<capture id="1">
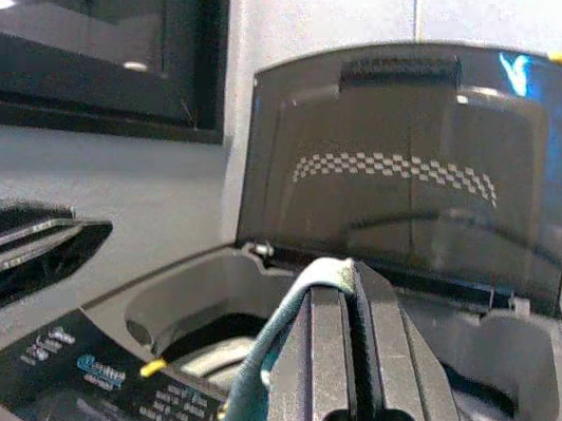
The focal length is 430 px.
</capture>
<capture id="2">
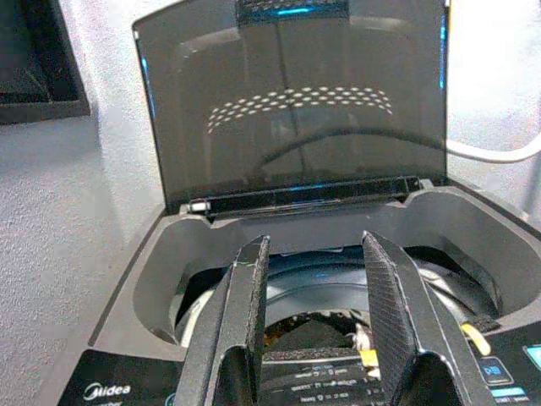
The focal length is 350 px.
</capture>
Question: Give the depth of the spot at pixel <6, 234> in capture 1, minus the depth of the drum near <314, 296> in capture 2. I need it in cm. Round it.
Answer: -41

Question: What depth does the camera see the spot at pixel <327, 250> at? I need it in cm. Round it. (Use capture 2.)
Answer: 56

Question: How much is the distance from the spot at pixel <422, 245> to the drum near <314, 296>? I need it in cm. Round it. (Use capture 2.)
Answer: 19

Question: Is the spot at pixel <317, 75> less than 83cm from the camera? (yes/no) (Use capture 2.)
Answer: yes

